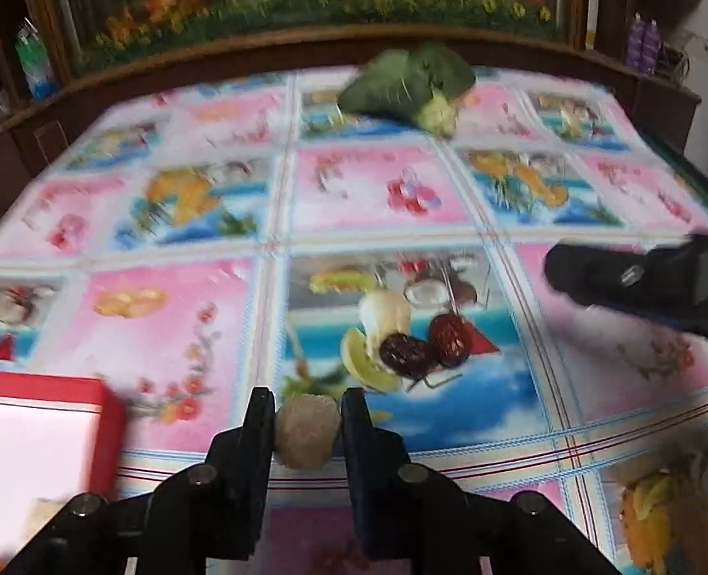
[request] Does the round tan fruit at (x=307, y=432) lie farther from the camera than the red box at (x=102, y=391)?
[reply] Nope
[request] How far does the spot at pixel (x=271, y=288) lie from the point of view of this shot, in centimetres? Reply in plain English.
[reply] Along the camera's viewing axis, the spot at pixel (x=271, y=288) is 21.9 cm out.
[request] Say whether the spot at pixel (x=158, y=220) is located less than 50 cm from the camera that shot this.
[reply] Yep
[request] which one is more distant the spot at pixel (x=334, y=133) or the spot at pixel (x=11, y=488)
Reply in plain English.
[reply] Comparing the spot at pixel (x=11, y=488) and the spot at pixel (x=334, y=133), the more distant object is the spot at pixel (x=334, y=133).
[request] How far are the round tan fruit at (x=307, y=432) and the spot at pixel (x=271, y=288) from each other, in centimetres? Reply in plain English.
[reply] The vector from the round tan fruit at (x=307, y=432) to the spot at pixel (x=271, y=288) has a length of 12.2 cm.
[request] Depth reading at the spot at pixel (x=322, y=411), in centimetres? Reply in plain English.
[reply] By my estimate, the spot at pixel (x=322, y=411) is 11.4 cm from the camera.
[request] Camera-to-spot at pixel (x=224, y=554) range, in centimetres? Reply in plain English.
[reply] By my estimate, the spot at pixel (x=224, y=554) is 6.0 cm from the camera.
